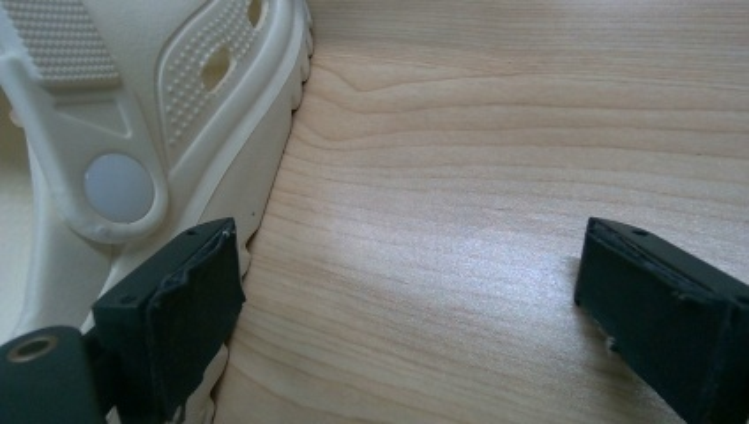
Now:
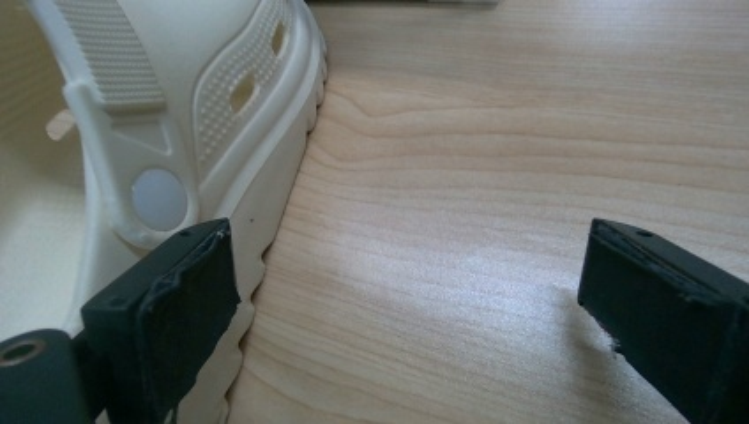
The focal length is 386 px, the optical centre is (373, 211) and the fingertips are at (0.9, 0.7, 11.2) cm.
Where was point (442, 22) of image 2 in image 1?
out of view
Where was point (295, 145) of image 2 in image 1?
[279, 125]
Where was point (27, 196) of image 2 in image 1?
out of view
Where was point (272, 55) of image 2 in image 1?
[249, 26]
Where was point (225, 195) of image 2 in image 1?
[199, 181]
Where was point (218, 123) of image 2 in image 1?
[188, 102]
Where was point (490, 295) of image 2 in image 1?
[490, 281]
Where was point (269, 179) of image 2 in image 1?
[250, 162]
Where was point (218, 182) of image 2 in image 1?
[191, 167]
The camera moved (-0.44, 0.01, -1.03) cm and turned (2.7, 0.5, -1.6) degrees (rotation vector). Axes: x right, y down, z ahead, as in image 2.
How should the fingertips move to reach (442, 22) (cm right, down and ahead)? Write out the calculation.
In image 1: out of view, so can't triangulate
Depth by eye ≈ 18.7 cm
Right of the camera ≈ 3.4 cm
Down from the camera ≈ -9.3 cm
Offset = (right, down, depth) − fingertips = (3.4, -9.3, 18.7) − (0.9, 0.7, 11.2) = (2.5, -10.0, 7.5) cm
Between the fingers? no
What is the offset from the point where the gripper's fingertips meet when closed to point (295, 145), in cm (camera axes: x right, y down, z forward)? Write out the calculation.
In image 1: (279, 125)
Lens distortion: small
With the camera's turn undone = (279, 125) rotated by (-2.7, -0.5, 1.6) degrees = (279, 141)
Disparity in x = 279 − 295 = -16 px
Pixels from centre = 279 − 373 = -94 px
Depth = (focal length × move right − pixels from centre × move ahead) ÷ disparity = (386 × (-0.44) − (-94) × (-1.03)) ÷ (-16) = (-169.84 − 96.82) ÷ (-16) = -266.66 ÷ (-16) = 16.7 cm
Right of the camera = (x − centre x) × depth ÷ focal length = (295 − 373) × 16.7 ÷ 386 = -3.4 cm
Down from the camera = (y − centre y) × depth ÷ focal length = (145 − 211) × 16.7 ÷ 386 = -2.9 cm
Offset = (right, down, depth) − fingertips = (-3.4, -2.9, 16.7) − (0.9, 0.7, 11.2) = (-4.3, -3.6, 5.5) cm
Between the fingers? no
